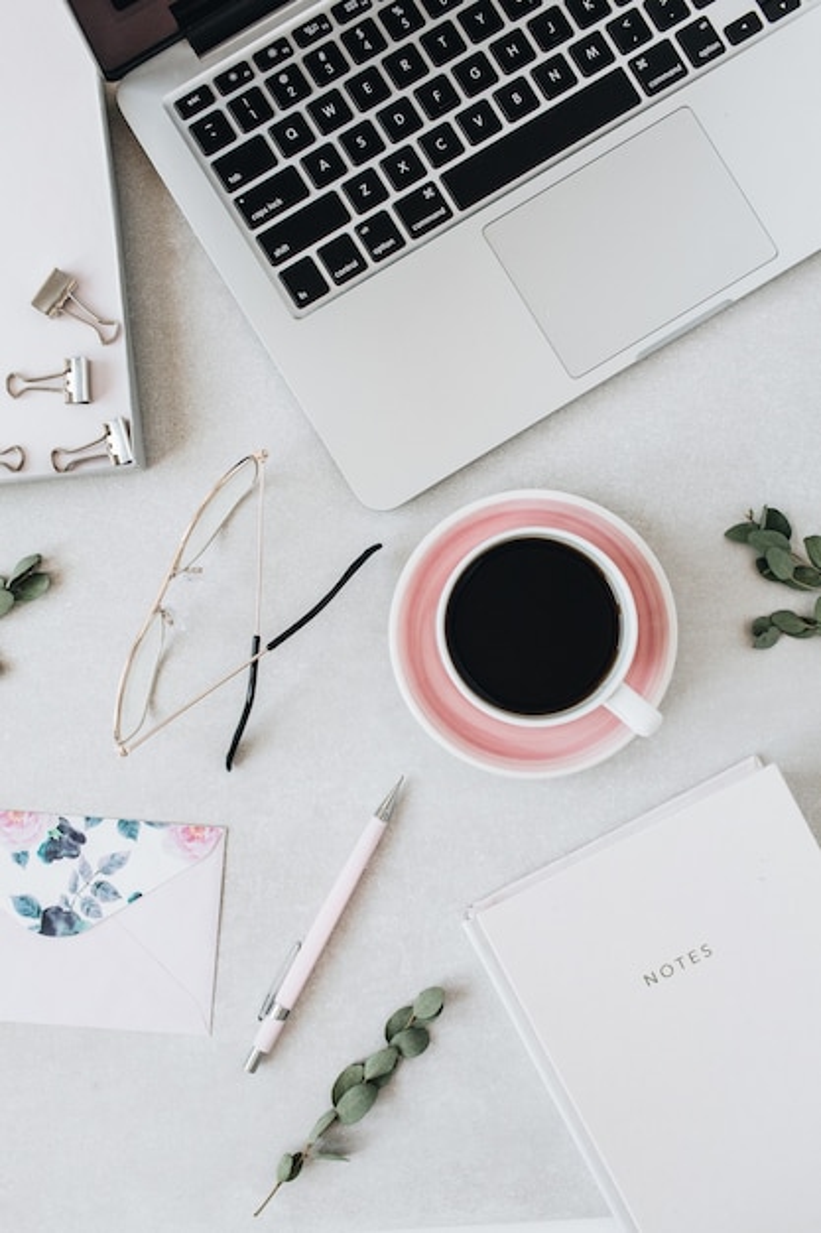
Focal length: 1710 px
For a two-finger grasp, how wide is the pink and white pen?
0.9 centimetres.
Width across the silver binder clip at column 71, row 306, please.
1.8 centimetres.
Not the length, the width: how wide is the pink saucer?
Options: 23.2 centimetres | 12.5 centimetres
12.5 centimetres
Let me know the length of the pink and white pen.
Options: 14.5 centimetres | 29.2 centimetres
14.5 centimetres
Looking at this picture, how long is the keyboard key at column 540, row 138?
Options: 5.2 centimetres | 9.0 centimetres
9.0 centimetres
